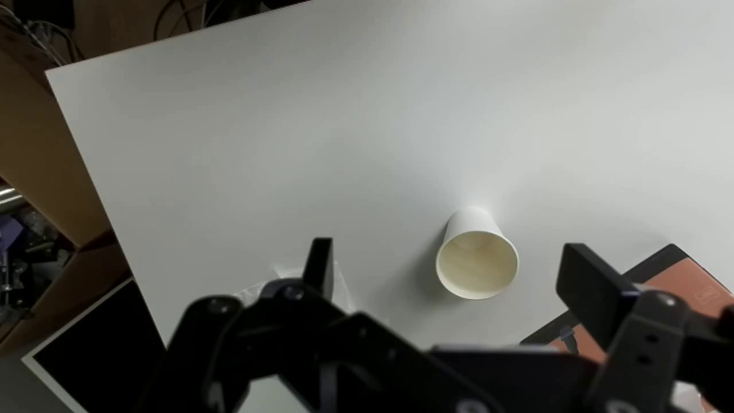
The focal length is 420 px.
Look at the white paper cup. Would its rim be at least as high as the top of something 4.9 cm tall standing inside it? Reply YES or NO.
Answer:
YES
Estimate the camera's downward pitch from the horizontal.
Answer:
67 deg
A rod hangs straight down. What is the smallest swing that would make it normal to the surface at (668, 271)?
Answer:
89 deg
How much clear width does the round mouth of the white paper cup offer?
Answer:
7.6 cm
